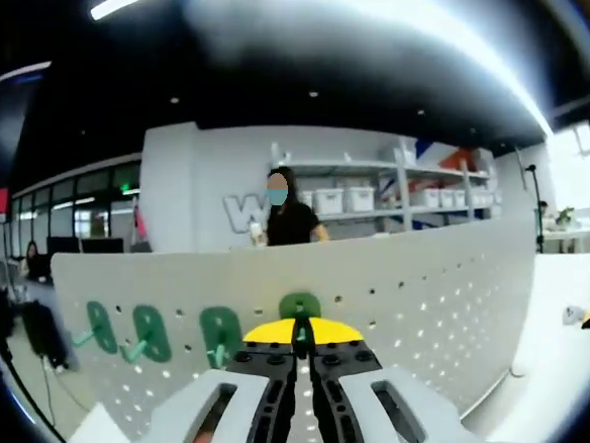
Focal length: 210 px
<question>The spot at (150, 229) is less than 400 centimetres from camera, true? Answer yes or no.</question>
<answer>Yes.</answer>
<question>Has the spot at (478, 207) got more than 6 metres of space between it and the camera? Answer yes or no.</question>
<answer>No.</answer>
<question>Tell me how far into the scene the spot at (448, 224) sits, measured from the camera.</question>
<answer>Maybe 308.2 centimetres.</answer>
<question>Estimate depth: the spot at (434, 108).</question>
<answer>About 222.2 centimetres.</answer>
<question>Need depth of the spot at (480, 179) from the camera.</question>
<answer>I'd estimate 293.9 centimetres.</answer>
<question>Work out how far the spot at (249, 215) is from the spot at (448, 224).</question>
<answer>Roughly 329.4 centimetres.</answer>
